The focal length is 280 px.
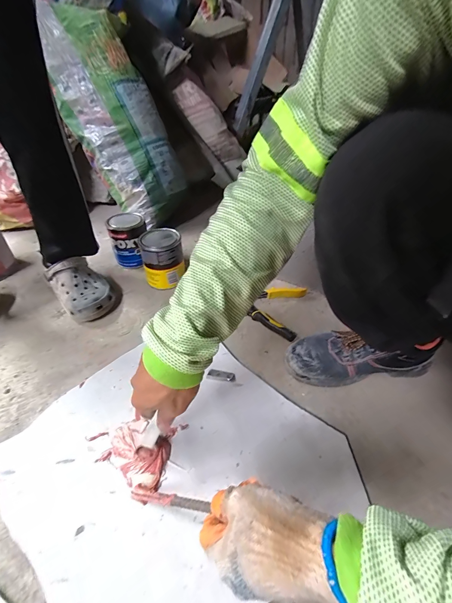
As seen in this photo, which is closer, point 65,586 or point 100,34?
point 65,586

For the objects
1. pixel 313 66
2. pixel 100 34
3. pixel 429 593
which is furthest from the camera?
pixel 100 34

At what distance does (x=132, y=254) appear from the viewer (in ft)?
2.538

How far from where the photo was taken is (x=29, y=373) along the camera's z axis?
547 mm

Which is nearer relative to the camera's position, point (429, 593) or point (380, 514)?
point (429, 593)

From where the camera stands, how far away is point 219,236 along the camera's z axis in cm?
29.4

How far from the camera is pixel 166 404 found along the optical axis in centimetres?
29.9

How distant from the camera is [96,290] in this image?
66.8 centimetres

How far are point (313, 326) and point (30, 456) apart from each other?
57.2cm

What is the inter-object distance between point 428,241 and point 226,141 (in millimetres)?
1147

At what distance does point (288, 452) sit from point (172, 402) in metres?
0.237

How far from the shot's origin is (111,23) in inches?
31.37

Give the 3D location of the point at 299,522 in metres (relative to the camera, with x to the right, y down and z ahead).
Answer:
(0.057, 0.171, 0.217)

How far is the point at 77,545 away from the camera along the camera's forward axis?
349 millimetres

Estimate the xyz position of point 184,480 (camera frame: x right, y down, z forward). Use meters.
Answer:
(-0.060, 0.257, 0.403)

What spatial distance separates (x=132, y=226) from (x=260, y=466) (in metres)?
0.620

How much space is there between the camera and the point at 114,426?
0.460 m

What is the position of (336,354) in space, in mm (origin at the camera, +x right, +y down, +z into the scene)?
(202, 97, 511)

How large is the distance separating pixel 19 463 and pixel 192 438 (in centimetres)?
25.8

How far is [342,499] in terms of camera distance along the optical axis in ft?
1.249

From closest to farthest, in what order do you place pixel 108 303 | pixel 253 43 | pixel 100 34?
pixel 108 303, pixel 100 34, pixel 253 43

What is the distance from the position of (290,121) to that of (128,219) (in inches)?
23.28

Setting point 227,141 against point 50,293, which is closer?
point 50,293
